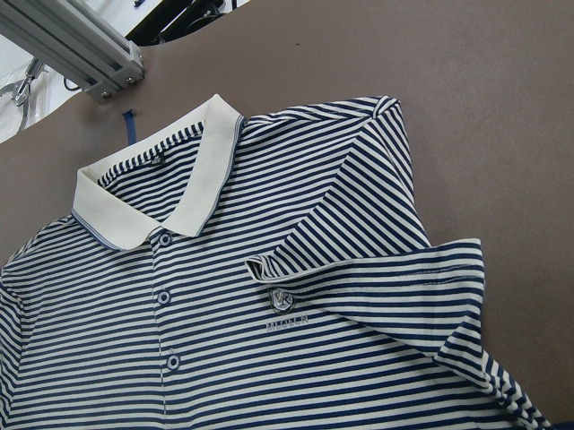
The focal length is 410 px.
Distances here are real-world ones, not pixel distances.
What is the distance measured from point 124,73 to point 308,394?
1.128 ft

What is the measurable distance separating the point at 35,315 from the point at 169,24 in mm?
374

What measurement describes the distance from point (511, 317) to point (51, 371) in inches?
14.41

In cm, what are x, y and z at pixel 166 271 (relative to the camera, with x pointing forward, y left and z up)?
(33.7, 9.9, -4.7)

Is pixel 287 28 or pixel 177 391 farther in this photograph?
pixel 287 28

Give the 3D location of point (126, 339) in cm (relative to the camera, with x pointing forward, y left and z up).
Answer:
(33.8, 13.1, -10.3)

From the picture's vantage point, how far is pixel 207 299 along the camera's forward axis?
32.0cm

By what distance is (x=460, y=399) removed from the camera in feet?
0.769

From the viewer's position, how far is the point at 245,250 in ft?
1.063

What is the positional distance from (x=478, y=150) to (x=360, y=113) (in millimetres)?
90

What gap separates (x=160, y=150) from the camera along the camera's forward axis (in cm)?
38.0

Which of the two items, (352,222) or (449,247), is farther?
(352,222)

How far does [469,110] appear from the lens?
0.288 meters

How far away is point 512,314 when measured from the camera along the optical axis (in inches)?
9.51

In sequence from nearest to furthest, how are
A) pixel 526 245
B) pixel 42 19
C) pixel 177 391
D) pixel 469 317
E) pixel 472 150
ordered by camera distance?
pixel 469 317
pixel 526 245
pixel 472 150
pixel 177 391
pixel 42 19

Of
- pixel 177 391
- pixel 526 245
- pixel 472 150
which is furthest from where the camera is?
pixel 177 391

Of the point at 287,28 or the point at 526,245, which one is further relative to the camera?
the point at 287,28

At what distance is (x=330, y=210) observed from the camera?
30.4 cm

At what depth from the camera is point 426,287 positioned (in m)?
0.244

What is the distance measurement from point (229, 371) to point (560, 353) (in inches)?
8.08

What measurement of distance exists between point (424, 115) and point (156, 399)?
0.947ft

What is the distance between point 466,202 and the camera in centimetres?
27.2

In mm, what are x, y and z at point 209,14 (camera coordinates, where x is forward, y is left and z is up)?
(523, 99, 251)
